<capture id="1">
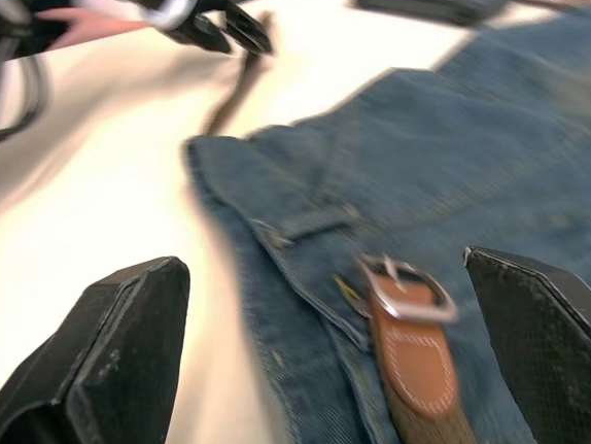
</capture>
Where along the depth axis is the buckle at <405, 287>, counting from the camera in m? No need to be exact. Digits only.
0.16
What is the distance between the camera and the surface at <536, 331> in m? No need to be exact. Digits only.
0.07
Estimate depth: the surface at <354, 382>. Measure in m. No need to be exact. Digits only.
0.14
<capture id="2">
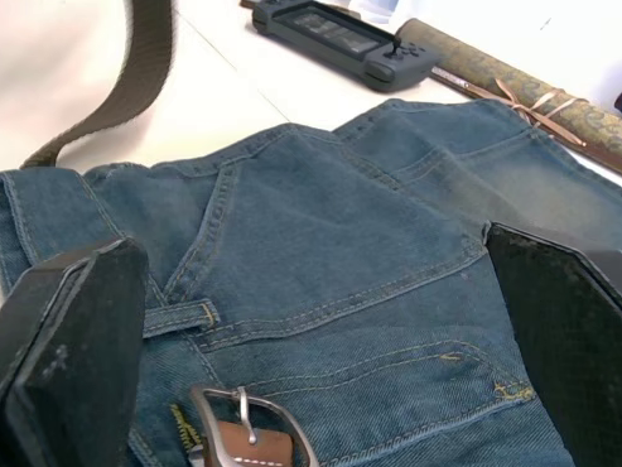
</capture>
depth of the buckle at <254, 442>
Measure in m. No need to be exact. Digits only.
0.15
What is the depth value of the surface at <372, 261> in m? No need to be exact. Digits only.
0.27
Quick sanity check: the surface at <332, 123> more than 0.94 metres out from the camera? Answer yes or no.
no
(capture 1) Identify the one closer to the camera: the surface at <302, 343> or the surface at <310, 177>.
surface at <302, 343>
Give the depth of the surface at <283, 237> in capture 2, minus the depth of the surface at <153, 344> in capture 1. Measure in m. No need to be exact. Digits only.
0.19
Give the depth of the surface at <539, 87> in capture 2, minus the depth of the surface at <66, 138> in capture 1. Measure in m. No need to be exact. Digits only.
0.18
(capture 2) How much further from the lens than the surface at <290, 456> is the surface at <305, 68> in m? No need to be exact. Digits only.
0.34
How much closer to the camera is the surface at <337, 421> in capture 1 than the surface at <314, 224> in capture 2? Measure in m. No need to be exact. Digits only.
0.14
